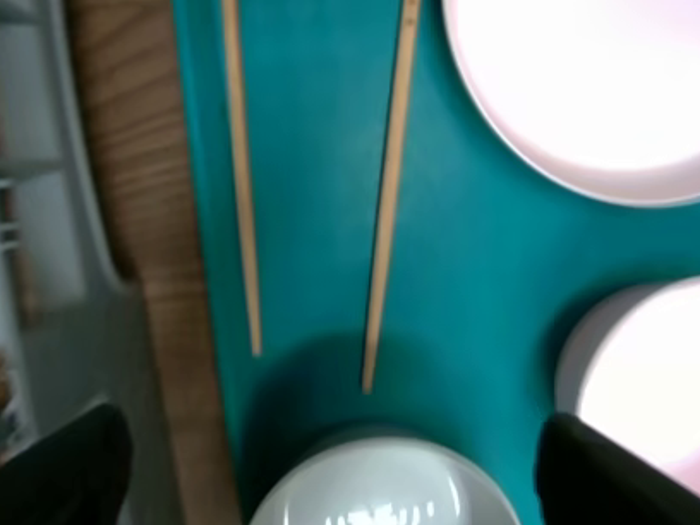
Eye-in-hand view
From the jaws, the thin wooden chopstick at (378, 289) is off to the right as seen in the photo.
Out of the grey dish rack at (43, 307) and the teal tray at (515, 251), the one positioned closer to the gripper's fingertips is the grey dish rack.
